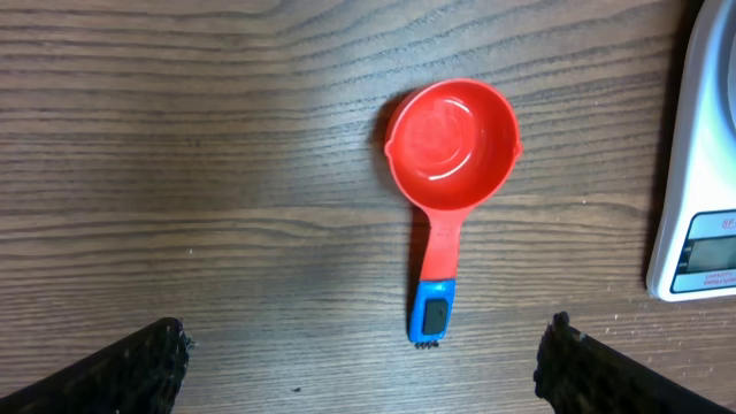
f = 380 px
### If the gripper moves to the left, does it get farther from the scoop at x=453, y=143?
yes

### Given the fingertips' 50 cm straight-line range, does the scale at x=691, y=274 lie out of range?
no

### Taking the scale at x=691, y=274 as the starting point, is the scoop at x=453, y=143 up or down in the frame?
up

